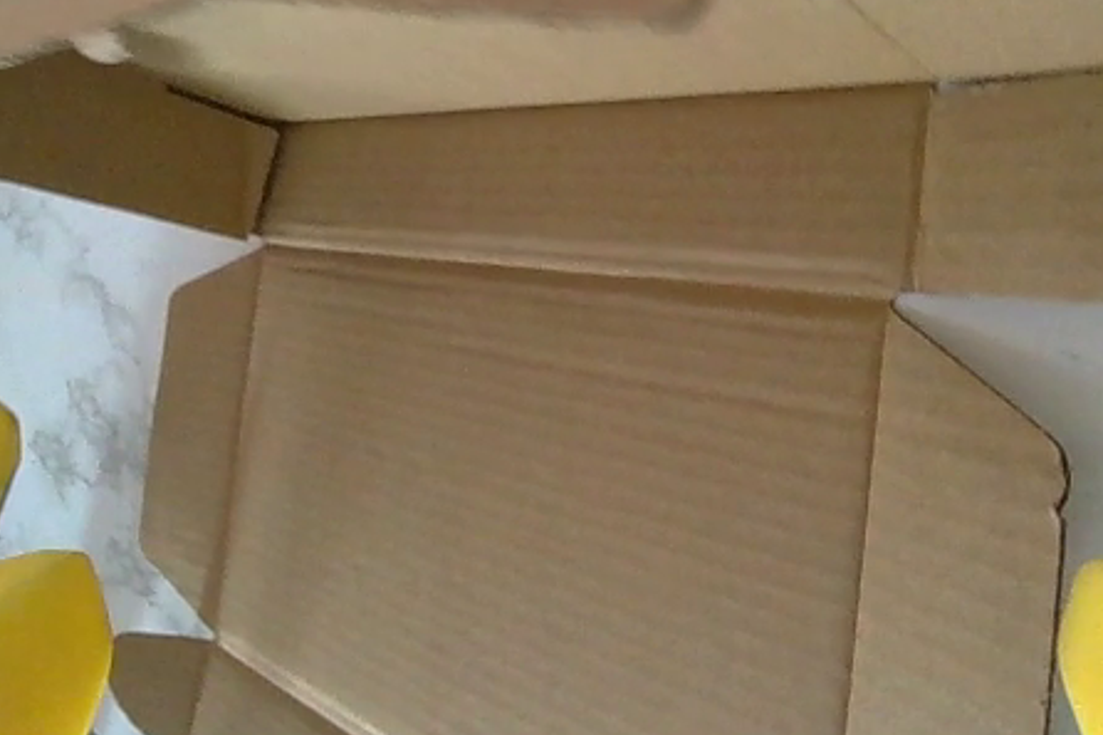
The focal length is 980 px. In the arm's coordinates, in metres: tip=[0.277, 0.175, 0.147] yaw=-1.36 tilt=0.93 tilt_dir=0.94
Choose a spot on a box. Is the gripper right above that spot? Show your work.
Box: pixel (604, 48)
Where the gripper would land: (1039, 521)
Gap right in the image ~ -0.084 m
Gap up in the image ~ 0.111 m
Image right, in the arm's axes = (cos(yaw), sin(yaw)) = (cos(-1.36), sin(-1.36)) = (0.209, -0.978)
Image up, in the arm's axes = (-sin(yaw), cos(yaw)) = (0.978, 0.209)
Move = gap right * image right + gap up * image up = -0.084 * (0.209, -0.978) + 0.111 * (0.978, 0.209) = (0.091, 0.105) m
Goal = tip + move = (0.277, 0.175) + (0.091, 0.105) = (0.368, 0.280) m
Distance to move = sqrt(0.091**2 + 0.105**2) = 0.139 m
Lined up (within 0.02 m)? 0.139 >= 0.02, so no
